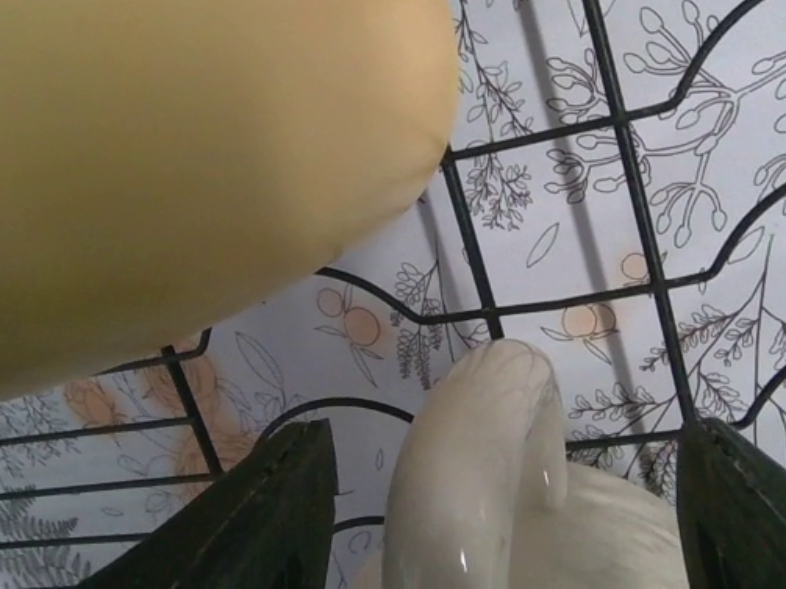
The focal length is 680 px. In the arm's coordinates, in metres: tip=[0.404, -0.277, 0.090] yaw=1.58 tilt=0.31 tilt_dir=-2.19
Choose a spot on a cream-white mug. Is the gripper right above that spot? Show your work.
Cream-white mug: pixel (508, 519)
Where the gripper would land: (503, 456)
Offset right in the picture ≈ 0.002 m
Offset up in the picture ≈ -0.006 m
Picture right, in the arm's axes = (cos(yaw), sin(yaw)) = (cos(1.58), sin(1.58)) = (-0.009, 1.000)
Picture up, in the arm's axes = (-sin(yaw), cos(yaw)) = (-1.000, -0.009)
Move = offset right × picture right + offset up × picture up = 0.002 × (-0.009, 1.000) + (-0.006) × (-1.000, -0.009) = (0.006, 0.002) m
Goal = tip + move = (0.404, -0.277) + (0.006, 0.002) = (0.410, -0.275) m
Length of the move = √(0.006² + 0.002²) = 0.006 m
Lined up (within 0.02 m)? 0.006 < 0.02, so yes
